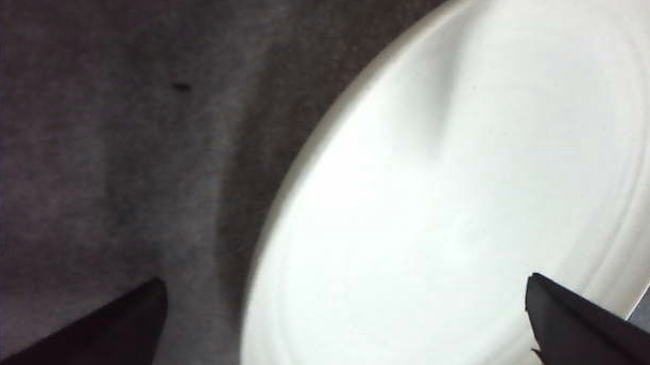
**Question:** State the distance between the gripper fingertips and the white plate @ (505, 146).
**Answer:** 8.1 cm.

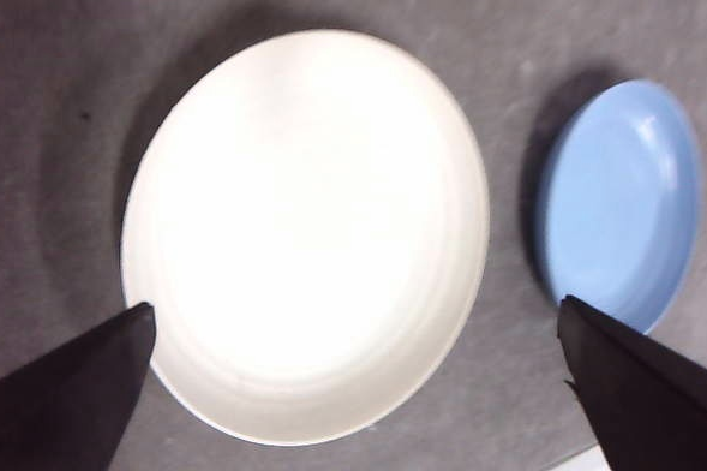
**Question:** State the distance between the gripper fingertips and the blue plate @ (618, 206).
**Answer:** 36.9 cm.

